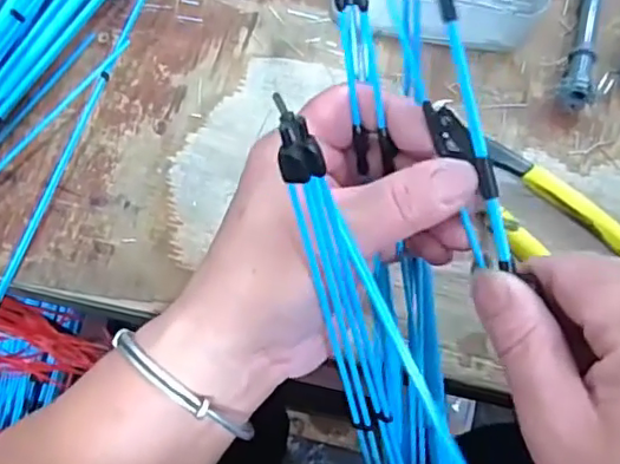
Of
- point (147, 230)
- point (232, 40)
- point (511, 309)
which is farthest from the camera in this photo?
point (232, 40)

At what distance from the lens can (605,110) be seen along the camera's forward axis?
14.84 inches

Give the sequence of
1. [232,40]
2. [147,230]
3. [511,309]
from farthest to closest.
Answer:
[232,40]
[147,230]
[511,309]

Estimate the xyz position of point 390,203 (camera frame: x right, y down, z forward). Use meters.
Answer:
(0.026, -0.010, 0.220)

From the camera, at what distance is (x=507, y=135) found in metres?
0.37

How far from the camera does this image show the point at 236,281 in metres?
0.22

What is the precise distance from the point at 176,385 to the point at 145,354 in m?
0.02

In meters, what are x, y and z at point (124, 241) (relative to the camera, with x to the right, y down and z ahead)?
(-0.096, 0.005, 0.336)

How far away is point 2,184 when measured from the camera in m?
0.34

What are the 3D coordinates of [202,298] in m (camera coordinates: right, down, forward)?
(-0.037, 0.023, 0.229)

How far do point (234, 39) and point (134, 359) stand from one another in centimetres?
21.3

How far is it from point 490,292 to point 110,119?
23.4 centimetres

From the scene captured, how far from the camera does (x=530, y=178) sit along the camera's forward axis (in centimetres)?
34.8

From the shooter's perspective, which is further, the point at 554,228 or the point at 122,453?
the point at 554,228

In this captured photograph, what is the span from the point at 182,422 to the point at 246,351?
0.118 feet

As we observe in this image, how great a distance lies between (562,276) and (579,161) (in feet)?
0.57

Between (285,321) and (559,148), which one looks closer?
(285,321)

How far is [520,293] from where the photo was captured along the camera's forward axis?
218mm

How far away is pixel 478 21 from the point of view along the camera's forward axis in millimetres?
383

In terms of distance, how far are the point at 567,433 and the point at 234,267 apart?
0.11 metres

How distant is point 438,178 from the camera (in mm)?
224

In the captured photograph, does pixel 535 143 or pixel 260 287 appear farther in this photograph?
pixel 535 143

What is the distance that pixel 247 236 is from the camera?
0.731 ft
